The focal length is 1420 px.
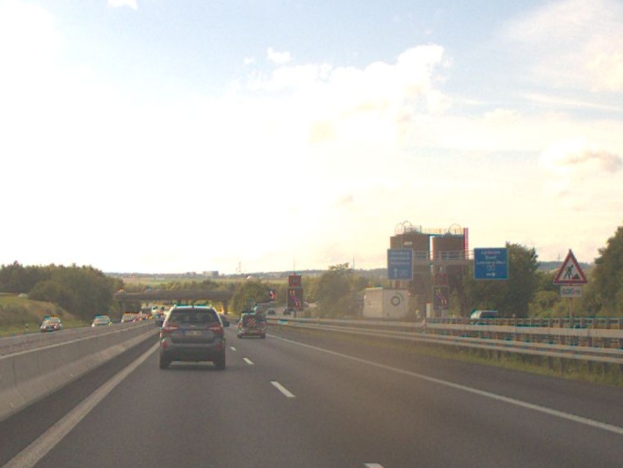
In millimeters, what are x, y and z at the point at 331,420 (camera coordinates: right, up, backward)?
(290, -2552, -20325)

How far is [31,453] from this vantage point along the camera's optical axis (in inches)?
602

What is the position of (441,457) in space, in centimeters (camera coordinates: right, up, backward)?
(139, -229, -1528)

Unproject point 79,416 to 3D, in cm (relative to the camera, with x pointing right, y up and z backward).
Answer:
(-342, -256, -2067)

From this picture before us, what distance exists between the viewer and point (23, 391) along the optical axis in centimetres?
2265

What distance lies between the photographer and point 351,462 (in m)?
14.7

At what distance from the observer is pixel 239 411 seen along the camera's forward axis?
73.6 ft

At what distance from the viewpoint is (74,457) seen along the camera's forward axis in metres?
14.9

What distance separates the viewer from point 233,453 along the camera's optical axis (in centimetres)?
1560

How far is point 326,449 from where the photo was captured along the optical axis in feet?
54.1

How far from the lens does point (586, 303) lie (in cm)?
4672

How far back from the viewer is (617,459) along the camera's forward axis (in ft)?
50.0
